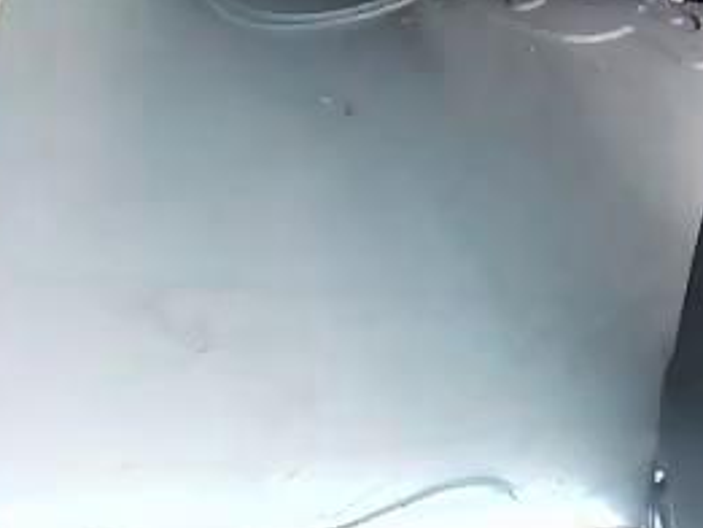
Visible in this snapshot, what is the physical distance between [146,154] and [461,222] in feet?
0.089

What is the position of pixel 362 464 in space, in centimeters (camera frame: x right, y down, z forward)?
(0.1, 1.7, 7.3)

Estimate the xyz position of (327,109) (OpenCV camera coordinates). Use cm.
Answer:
(-0.2, -1.4, 7.2)

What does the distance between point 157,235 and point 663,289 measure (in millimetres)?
45

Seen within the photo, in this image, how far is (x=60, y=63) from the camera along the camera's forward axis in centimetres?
7.3

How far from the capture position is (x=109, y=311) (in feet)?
0.238

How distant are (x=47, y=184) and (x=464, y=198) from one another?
34 millimetres

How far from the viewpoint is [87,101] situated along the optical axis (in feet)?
0.238

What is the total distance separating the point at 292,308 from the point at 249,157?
0.044 ft

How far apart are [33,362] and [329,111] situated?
32 millimetres

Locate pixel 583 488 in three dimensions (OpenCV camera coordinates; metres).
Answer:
(0.021, 0.021, 0.073)

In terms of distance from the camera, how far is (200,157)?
0.072 meters

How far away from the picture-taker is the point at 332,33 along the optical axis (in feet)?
0.239

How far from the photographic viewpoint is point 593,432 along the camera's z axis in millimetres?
71

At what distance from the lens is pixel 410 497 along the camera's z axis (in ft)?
0.242

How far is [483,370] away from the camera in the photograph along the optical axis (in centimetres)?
7.1

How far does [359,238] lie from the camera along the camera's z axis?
0.071 metres
